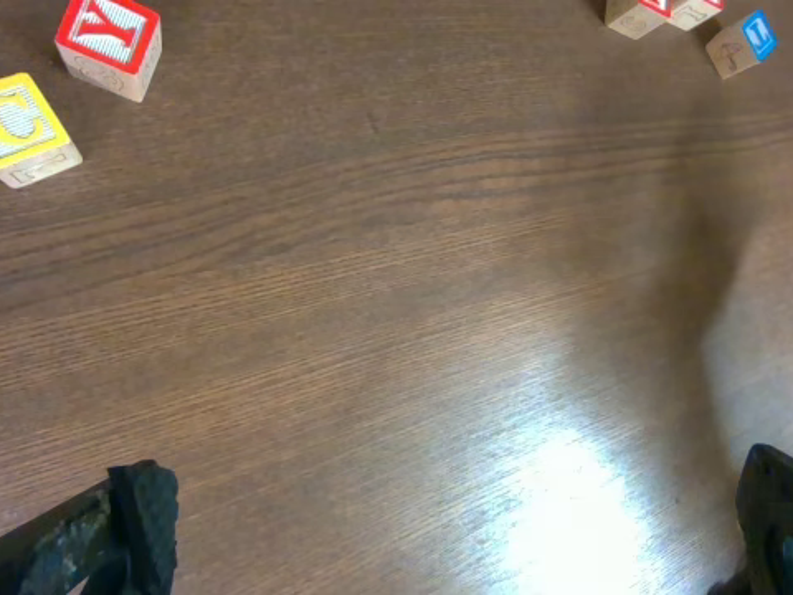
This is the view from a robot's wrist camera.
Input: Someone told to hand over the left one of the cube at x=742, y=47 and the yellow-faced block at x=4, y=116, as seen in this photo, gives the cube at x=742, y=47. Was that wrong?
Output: Yes
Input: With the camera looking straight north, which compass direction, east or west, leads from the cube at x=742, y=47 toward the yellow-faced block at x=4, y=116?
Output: West
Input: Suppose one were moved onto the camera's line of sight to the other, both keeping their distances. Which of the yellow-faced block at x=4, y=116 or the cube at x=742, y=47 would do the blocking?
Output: The yellow-faced block
